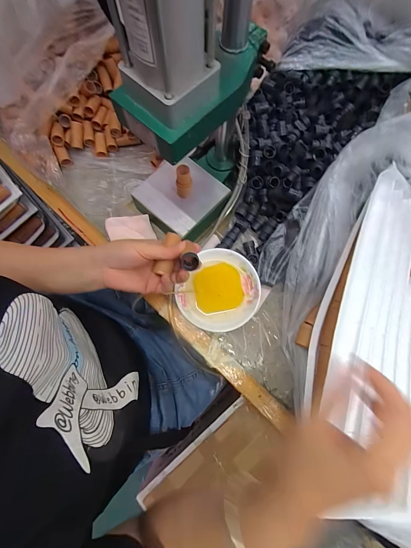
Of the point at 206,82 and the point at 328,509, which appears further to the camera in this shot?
the point at 206,82

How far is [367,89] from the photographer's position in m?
0.485

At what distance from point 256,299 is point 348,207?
0.196 m

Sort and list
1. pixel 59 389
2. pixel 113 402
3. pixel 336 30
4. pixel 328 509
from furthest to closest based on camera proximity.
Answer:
1. pixel 336 30
2. pixel 113 402
3. pixel 59 389
4. pixel 328 509

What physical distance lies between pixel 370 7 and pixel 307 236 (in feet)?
1.582

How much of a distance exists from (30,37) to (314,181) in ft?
1.601

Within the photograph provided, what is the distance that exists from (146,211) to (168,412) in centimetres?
36.6

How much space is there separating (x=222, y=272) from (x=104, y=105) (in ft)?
1.394

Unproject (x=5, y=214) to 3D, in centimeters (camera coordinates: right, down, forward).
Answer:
(-35.7, -10.6, 47.0)

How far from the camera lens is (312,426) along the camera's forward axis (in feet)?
0.694

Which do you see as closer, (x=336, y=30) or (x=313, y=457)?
(x=313, y=457)

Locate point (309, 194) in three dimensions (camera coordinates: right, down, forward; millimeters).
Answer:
(160, -123, 400)

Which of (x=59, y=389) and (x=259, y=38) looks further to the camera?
(x=259, y=38)

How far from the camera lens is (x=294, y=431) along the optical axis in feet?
0.720

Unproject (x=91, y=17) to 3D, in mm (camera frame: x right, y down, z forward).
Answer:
(-209, -472, 482)

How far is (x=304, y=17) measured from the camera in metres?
0.458

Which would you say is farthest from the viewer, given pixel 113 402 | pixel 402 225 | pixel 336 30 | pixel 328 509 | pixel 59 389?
pixel 336 30

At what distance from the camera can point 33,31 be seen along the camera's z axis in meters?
0.388

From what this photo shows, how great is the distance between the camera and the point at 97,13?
47.8 centimetres

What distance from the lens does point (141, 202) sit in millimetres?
443

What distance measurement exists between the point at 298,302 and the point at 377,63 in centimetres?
45.0

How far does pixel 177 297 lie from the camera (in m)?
0.414

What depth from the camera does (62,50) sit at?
18.57 inches
